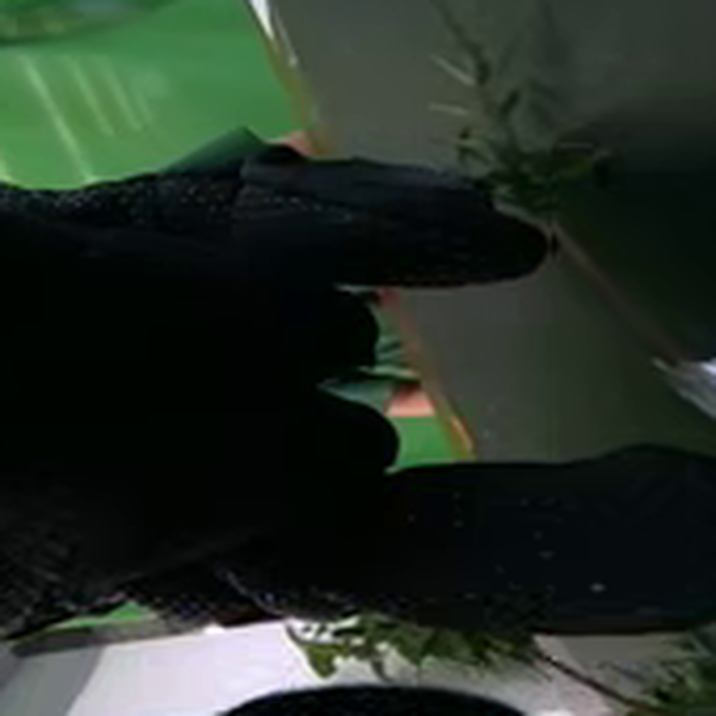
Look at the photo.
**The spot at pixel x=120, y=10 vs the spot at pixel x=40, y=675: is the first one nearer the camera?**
yes

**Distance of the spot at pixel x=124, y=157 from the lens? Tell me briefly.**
The depth is 1.21 m.

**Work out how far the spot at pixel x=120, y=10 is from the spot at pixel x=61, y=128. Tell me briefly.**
Straight line: 0.27 m.

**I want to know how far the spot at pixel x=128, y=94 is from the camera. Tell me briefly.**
The spot at pixel x=128, y=94 sits about 1.18 m away.

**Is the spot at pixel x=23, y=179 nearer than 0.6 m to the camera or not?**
no

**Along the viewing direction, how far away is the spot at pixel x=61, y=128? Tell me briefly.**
Its depth is about 1.19 m.

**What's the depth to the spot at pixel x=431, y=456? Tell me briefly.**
Roughly 1.32 m.

